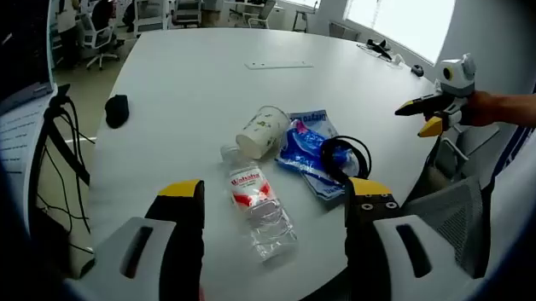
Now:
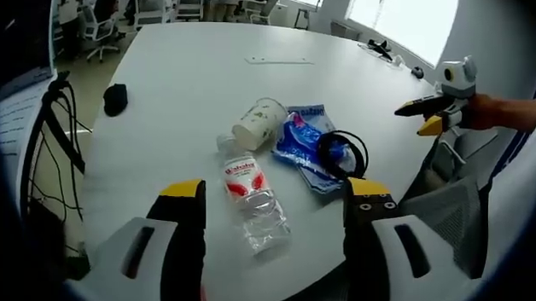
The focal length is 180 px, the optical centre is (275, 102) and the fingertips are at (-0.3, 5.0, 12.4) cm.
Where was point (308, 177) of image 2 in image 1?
[313, 184]
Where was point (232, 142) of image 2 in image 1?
[236, 152]
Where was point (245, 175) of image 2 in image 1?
[251, 185]
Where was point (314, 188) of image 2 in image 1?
[319, 195]
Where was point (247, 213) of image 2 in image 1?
[254, 222]
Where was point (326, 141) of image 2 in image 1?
[329, 147]
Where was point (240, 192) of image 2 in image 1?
[246, 202]
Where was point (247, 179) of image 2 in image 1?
[253, 189]
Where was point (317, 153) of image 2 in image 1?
[321, 159]
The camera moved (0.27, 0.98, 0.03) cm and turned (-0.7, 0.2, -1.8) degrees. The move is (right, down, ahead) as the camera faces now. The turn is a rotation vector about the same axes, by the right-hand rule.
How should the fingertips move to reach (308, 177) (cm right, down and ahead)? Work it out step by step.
In image 1: (313, 184)
Lens distortion: small
Without the rotation = (313, 184) rotated by (0.7, -0.2, 1.8) degrees = (310, 182)
Parallax in y = 182 - 177 = 5 px, too small to triangulate
Depth by eye ~ 26.5 cm
Right of the camera ~ 5.3 cm
Down from the camera ~ 12.0 cm
From the fingertips = (right, down, depth) - fingertips = (5.3, 12.0, 26.5) - (-0.3, 5.0, 12.4) = (5.6, 7.0, 14.1) cm
Between the fingers? no
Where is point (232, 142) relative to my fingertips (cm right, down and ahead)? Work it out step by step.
In image 1: (236, 152)
Lens distortion: small
Without the rotation = (236, 152) rotated by (0.7, -0.2, 1.8) degrees = (234, 148)
Parallax in y = 148 - 142 = 6 px, too small to triangulate
Depth by eye ~ 27.2 cm
Right of the camera ~ -6.6 cm
Down from the camera ~ 6.3 cm
From the fingertips = (right, down, depth) - fingertips = (-6.6, 6.3, 27.2) - (-0.3, 5.0, 12.4) = (-6.3, 1.3, 14.8) cm
Between the fingers? no
